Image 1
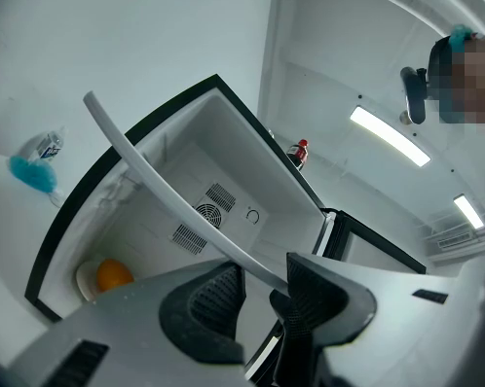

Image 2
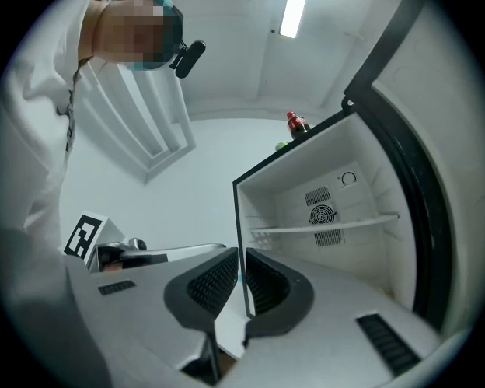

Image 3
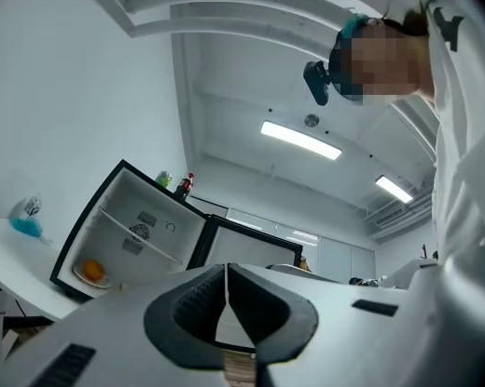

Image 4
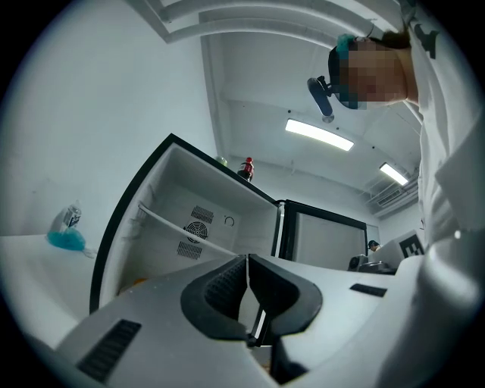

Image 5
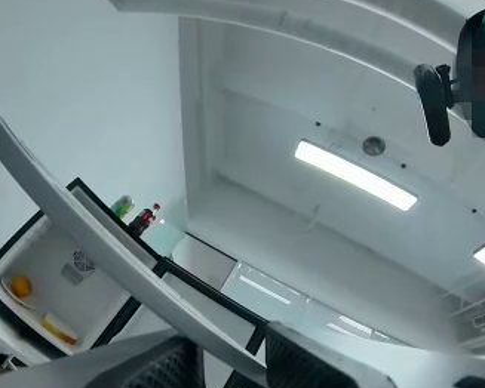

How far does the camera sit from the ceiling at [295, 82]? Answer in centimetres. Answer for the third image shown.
166 cm.
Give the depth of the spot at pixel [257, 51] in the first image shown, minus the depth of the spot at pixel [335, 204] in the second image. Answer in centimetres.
70 cm.
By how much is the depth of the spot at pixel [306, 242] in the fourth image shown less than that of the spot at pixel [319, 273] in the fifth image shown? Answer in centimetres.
255 cm.
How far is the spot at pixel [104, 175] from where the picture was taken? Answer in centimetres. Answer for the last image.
137 cm.
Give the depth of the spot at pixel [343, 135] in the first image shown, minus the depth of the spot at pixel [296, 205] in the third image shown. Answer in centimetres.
-122 cm.
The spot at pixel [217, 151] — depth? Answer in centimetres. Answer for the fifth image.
323 cm.
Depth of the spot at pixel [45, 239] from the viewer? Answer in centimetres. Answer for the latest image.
62 cm.
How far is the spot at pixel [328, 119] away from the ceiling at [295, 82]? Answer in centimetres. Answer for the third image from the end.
81 cm.
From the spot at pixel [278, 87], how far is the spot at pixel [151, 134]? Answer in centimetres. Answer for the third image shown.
186 cm.
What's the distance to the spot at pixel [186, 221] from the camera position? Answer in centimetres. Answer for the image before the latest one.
39 cm.
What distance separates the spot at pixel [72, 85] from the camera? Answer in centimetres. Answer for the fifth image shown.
91 cm.
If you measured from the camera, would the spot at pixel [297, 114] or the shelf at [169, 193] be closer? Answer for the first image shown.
The shelf at [169, 193].
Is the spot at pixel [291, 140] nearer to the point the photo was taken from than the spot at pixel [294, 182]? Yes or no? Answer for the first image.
No.
